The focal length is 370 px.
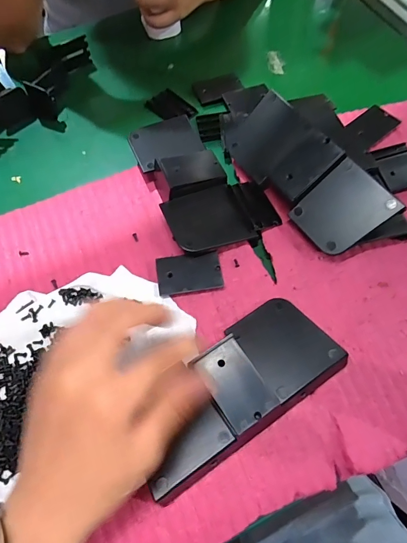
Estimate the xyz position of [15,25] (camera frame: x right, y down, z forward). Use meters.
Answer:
(-0.209, -0.273, 0.413)

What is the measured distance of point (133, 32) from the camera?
500mm

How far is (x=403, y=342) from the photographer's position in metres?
0.296

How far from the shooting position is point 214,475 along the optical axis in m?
0.263

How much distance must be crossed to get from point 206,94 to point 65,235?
22.9 cm

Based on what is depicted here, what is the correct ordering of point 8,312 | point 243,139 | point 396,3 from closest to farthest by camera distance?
1. point 8,312
2. point 243,139
3. point 396,3

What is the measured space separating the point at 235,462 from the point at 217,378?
63mm

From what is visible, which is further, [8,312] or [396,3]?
[396,3]

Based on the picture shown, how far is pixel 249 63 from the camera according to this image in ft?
1.570

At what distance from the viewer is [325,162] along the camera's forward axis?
0.321 metres

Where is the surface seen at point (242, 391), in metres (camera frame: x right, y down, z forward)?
(0.027, 0.083, 0.257)

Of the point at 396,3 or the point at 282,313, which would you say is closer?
the point at 282,313

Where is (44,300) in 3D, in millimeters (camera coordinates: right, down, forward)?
(-136, 25, 318)

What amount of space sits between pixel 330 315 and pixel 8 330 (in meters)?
0.268

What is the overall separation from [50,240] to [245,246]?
0.182m

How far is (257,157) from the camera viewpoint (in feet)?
1.181

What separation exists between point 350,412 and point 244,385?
0.085 m

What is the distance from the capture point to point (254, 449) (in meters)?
0.268

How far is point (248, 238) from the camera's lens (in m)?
0.339

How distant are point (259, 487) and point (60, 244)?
262mm

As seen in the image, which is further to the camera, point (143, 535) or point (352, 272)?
point (352, 272)

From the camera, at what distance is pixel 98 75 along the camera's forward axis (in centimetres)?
45.7

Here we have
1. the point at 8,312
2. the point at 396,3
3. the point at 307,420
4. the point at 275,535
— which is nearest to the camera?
the point at 307,420
